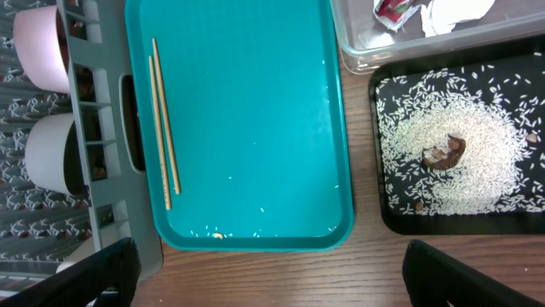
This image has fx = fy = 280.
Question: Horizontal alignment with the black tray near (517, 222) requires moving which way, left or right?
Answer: right

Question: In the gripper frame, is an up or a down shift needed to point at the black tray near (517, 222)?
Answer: down

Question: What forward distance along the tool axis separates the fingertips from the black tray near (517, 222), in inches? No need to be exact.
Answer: ~7 in

